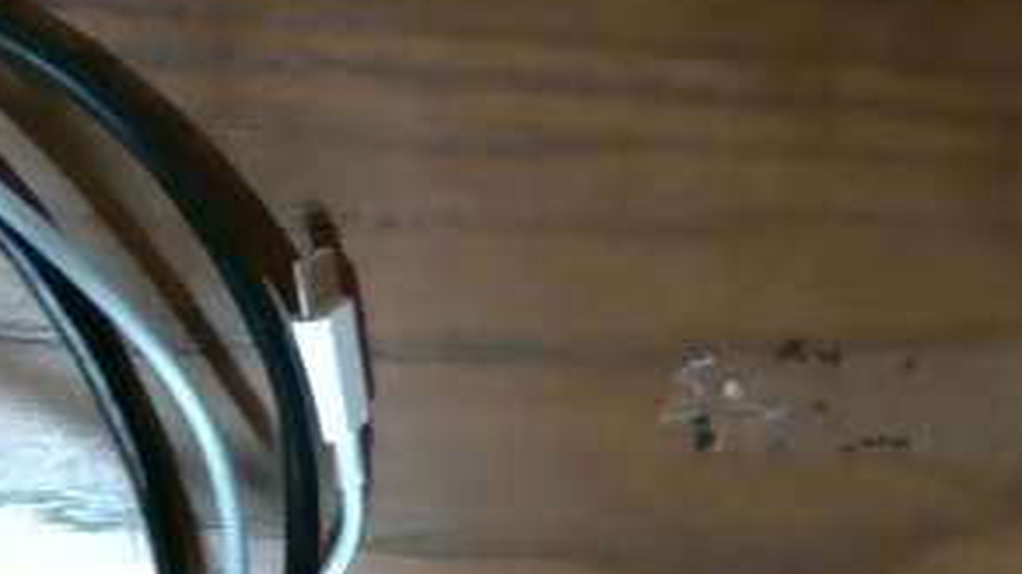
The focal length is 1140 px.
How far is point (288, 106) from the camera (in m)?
0.137
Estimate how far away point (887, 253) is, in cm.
15.2
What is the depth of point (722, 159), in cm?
14.5
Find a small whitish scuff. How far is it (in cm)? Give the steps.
Location: (792, 397)
Opposite edges: (928, 453), (930, 351)
Span in pixels = sqrt((930 - 928)^2 + (453 - 351)^2) = 102 px
Real span ≈ 1.5 cm
Distance from the camera = focal length * real span / span in pixels = 1140 * 1.5 / 102 = 16.8 cm
